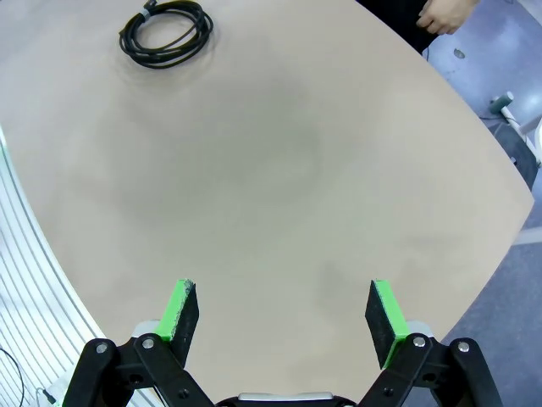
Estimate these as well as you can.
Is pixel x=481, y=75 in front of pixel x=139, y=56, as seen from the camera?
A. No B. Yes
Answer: A
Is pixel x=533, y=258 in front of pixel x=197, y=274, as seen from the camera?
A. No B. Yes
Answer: A
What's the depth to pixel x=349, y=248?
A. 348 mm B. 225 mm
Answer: A
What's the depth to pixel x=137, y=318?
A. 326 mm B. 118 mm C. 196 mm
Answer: A
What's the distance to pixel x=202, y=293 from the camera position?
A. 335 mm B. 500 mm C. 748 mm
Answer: A
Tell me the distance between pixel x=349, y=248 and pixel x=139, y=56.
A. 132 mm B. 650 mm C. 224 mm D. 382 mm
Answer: D
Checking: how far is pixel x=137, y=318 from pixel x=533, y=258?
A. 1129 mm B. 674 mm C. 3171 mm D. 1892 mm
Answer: D
